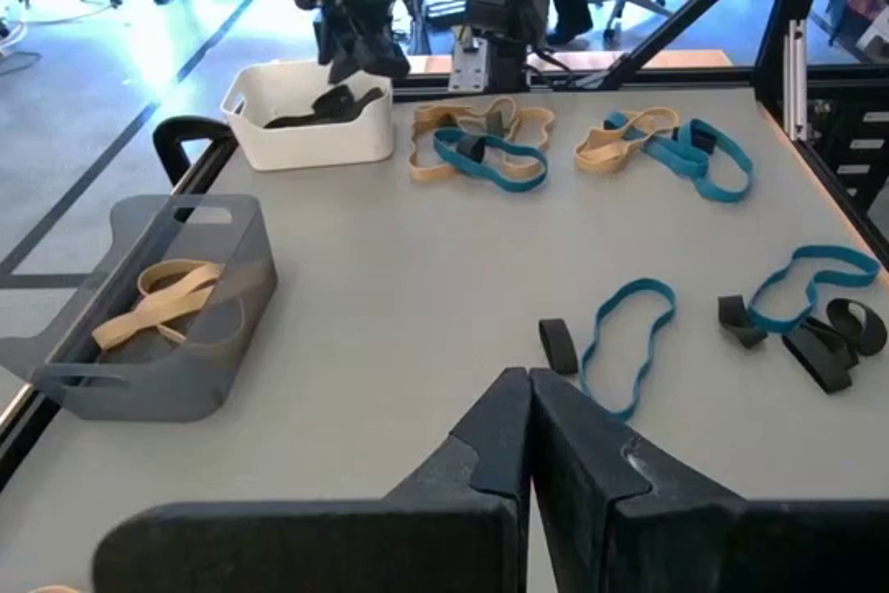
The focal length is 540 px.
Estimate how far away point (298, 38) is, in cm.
328.8
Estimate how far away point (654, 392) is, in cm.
40.6
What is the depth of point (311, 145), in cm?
63.3
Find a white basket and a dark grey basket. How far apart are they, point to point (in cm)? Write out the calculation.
White basket: at (277, 88), depth ≈ 71.6 cm
Dark grey basket: at (152, 381), depth ≈ 36.4 cm
Difference in the image plane ≈ 34.6 cm
Depth difference = 71.6 − 36.4 = 35.2 cm
Total distance = √(difference in the image plane² + depth difference²) = √(34.6² + 35.2²) = 49.4 cm
